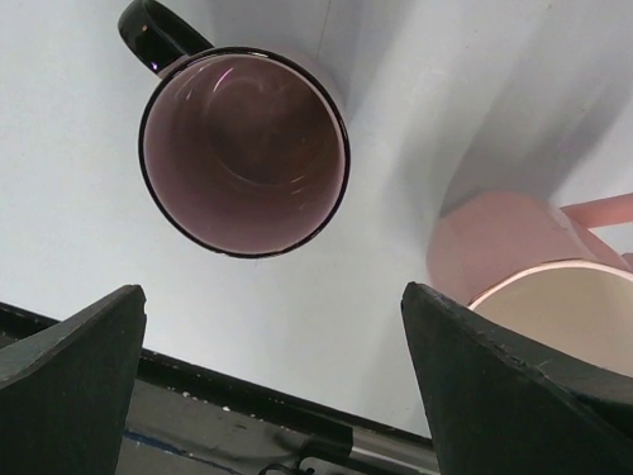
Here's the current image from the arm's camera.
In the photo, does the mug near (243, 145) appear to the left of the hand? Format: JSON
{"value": true}

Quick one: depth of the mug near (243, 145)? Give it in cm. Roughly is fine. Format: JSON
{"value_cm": 28}

